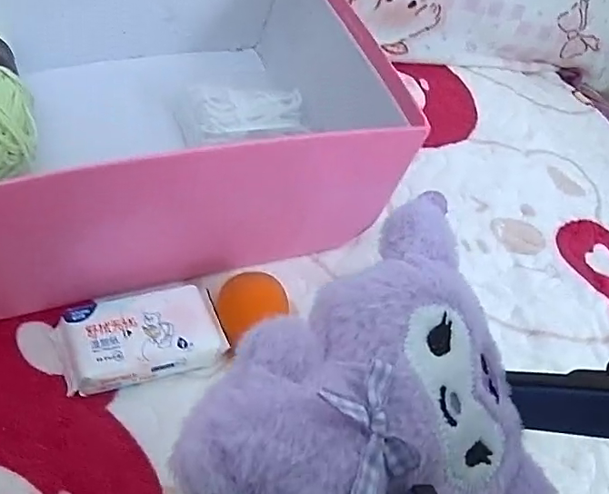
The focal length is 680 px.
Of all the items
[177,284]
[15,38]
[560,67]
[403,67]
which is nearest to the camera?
[177,284]

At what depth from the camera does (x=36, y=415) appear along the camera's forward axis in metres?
0.317

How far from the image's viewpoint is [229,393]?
0.147 meters

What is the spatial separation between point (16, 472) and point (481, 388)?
0.772 feet

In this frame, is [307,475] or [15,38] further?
[15,38]

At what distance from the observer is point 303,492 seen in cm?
13.6

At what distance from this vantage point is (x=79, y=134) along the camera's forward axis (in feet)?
1.424

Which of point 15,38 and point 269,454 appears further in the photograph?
point 15,38

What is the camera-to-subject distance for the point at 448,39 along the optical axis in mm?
591

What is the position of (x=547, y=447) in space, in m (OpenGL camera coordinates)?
(0.149, -0.120, -0.383)

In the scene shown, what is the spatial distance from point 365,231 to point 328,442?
0.312 meters

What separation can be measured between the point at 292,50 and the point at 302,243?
0.528ft

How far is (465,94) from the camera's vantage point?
1.920 feet

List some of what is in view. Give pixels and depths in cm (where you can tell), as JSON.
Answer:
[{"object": "orange sponge", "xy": [255, 301]}, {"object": "purple plush toy", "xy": [364, 423], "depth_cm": 14.5}, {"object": "pink box", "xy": [137, 214], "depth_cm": 32.1}, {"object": "tissue pack", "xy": [137, 341], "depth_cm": 34.2}]

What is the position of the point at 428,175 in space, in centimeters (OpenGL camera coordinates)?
(9.2, 5.5, -50.2)

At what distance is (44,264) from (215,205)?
0.091 metres

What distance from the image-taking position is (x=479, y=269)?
461 mm

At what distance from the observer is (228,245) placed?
379 mm
